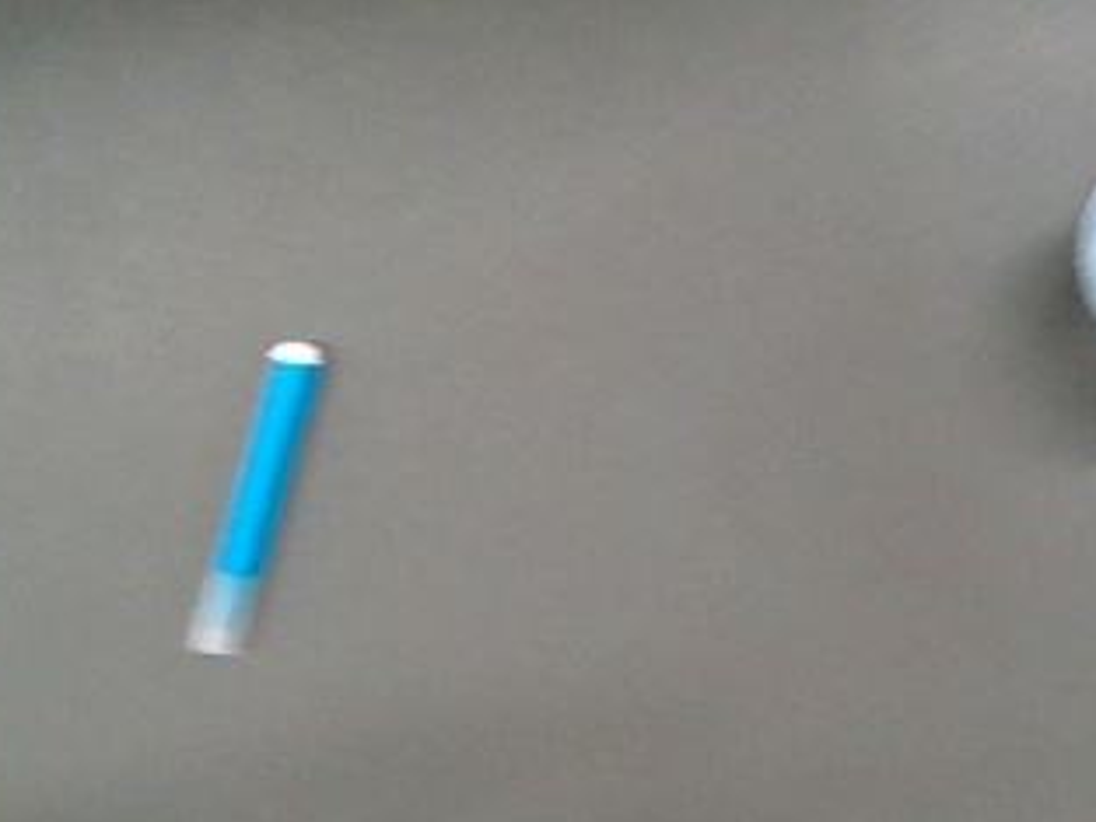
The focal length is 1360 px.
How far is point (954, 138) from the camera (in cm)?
51.2
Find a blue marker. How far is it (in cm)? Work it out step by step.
Position in the image: (295, 362)
Edge pixels: (212, 653), (300, 344)
Span in the image = √((300 − 212)² + (653 − 344)²) = 321 px
True span ≈ 13.6 cm
Depth = focal length × true span / span in the image = 1360 × 13.6 / 321 = 57.6 cm
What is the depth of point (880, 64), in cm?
50.8
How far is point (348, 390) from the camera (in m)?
0.54
